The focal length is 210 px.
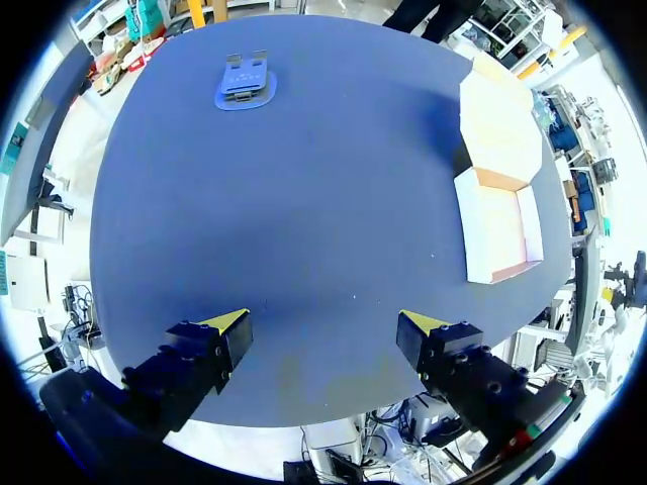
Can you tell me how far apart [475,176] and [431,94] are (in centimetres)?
17.7

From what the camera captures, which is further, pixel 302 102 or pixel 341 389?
pixel 302 102

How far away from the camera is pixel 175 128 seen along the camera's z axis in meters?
0.196

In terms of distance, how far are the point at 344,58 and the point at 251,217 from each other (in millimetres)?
291

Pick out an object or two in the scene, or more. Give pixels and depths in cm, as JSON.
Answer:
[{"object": "box", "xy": [501, 236], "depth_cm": 25.3}, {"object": "stand", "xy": [246, 78], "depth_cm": 20.1}]

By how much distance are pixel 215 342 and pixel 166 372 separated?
0.085 ft

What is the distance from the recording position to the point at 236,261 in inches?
7.62

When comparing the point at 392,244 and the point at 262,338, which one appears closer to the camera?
the point at 262,338

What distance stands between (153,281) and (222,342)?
0.581 feet

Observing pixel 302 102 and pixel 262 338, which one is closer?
pixel 262 338

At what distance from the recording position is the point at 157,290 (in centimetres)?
17.3

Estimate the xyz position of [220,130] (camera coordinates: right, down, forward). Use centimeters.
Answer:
(-12.2, -12.5, 20.6)

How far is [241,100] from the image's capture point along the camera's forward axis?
0.212m

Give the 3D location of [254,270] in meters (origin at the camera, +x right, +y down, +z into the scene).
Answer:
(-0.068, 0.032, 0.196)

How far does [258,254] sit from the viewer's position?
19.8cm

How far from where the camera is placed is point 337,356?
0.198 m

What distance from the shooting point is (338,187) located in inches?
8.63

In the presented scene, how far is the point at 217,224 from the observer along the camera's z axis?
195 millimetres
